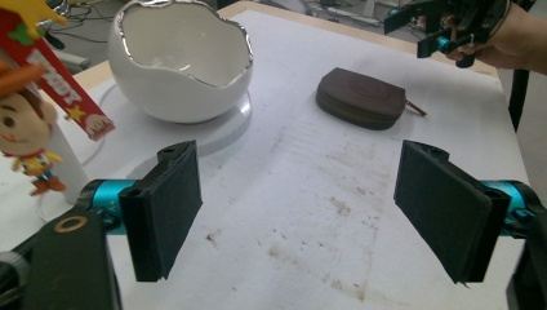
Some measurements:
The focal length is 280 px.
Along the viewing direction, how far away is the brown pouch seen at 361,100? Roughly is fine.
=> 0.34 metres.
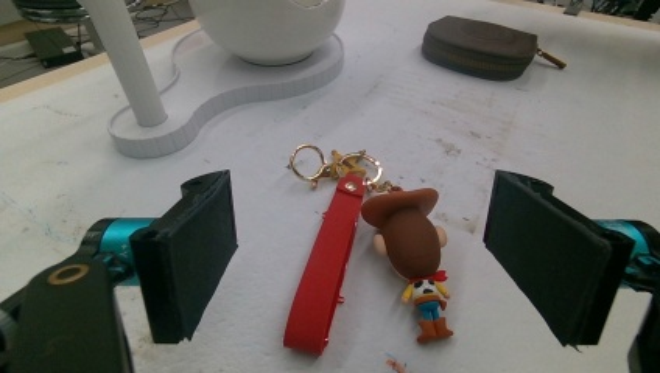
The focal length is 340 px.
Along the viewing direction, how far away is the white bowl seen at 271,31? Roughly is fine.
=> 0.27 metres.
